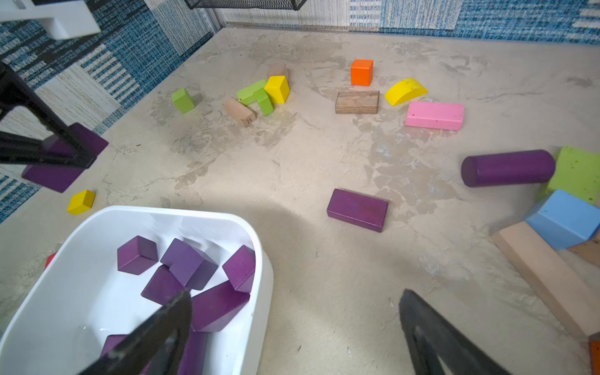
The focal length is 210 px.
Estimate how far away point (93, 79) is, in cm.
49.5
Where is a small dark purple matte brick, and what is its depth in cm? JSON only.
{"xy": [240, 264], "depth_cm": 20.8}
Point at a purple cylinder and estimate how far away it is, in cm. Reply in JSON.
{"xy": [523, 167], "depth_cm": 19.3}
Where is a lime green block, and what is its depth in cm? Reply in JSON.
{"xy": [247, 98], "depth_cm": 38.1}
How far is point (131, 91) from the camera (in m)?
0.560
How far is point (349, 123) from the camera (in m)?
0.308
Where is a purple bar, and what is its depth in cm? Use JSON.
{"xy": [355, 208], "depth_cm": 22.6}
